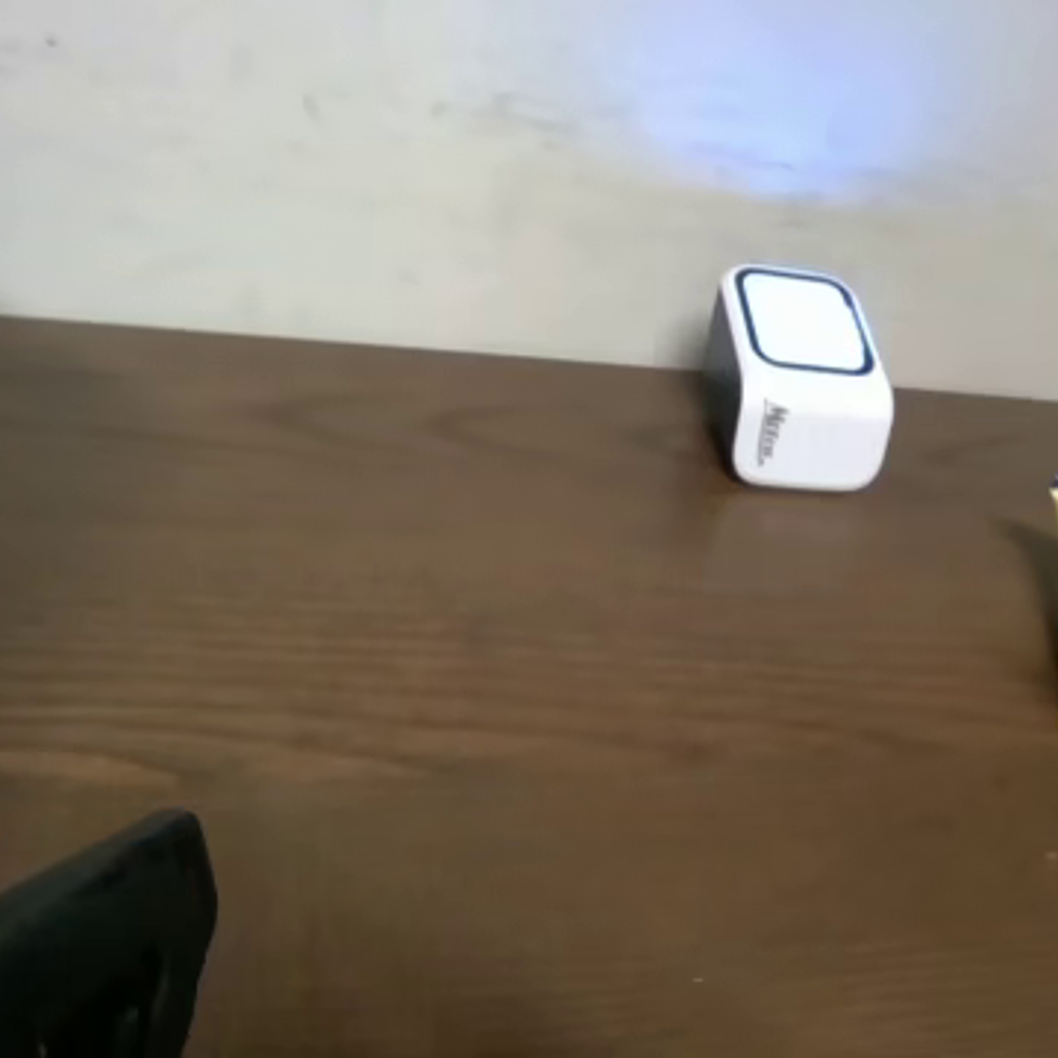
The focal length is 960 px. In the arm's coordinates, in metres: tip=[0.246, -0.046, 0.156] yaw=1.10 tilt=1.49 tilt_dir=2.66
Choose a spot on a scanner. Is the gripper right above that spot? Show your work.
Scanner: at (803, 374)
Where the gripper would land: below the picture
Error right in the picture ≈ 0.093 m
Error up in the picture ≈ 0.411 m
Picture right, in the arm's axes = (cos(yaw), sin(yaw)) = (cos(1.10), sin(1.10)) = (0.454, 0.891)
Picture up, in the arm's axes = (-sin(yaw), cos(yaw)) = (-0.891, 0.454)
Move = error right × picture right + error up × picture up = 0.093 × (0.454, 0.891) + 0.411 × (-0.891, 0.454) = (-0.324, 0.269) m
New position = tip + move = (0.246, -0.046) + (-0.324, 0.269) = (-0.078, 0.223) m
Length of the move = √((-0.324)² + 0.269²) = 0.421 m
Lined up (within 0.02 m)? 0.421 ≥ 0.02, so no
